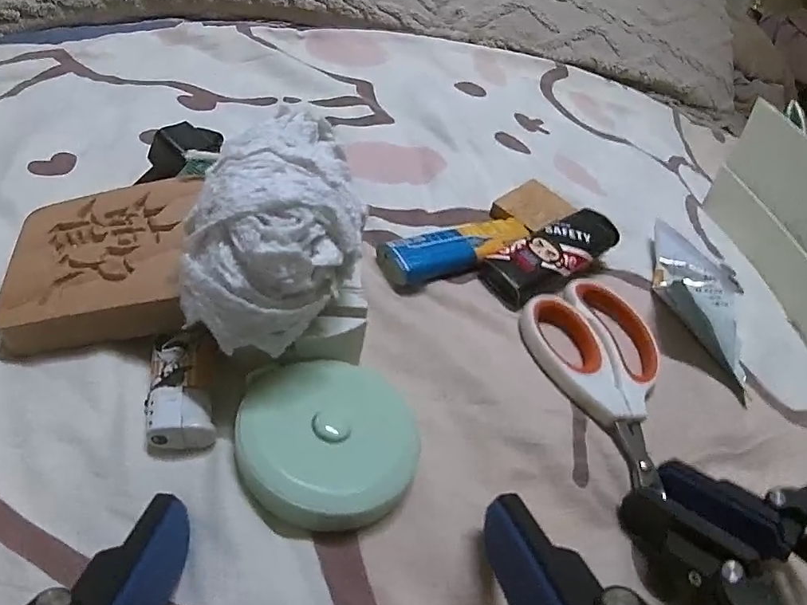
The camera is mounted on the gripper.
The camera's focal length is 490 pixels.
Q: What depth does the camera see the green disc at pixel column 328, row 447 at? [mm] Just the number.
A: 122
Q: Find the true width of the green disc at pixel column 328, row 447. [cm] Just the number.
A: 4.8
